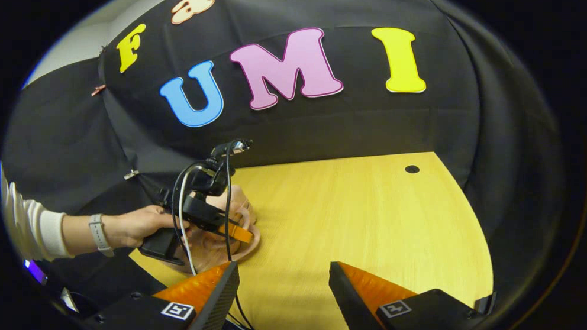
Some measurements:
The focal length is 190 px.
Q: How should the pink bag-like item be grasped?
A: Grip its soft material gently but firmly, and keep clear of the nearby cables and hand.
Q: depth check: the spot at [377, 92] vs the spot at [338, 119], which is farther
A: The spot at [338, 119].
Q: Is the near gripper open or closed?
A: It is open, with a clear gap between its two jaws.
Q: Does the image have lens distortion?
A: Yes, it has a wide fisheye look with curved edges and dark corners.
Q: Depth of the spot at [334, 319] from the viewer? Round it.
A: Approx. 0.24 m.
Q: distance camera the spot located at [372, 219]
Round it.
A: Approx. 0.48 m.
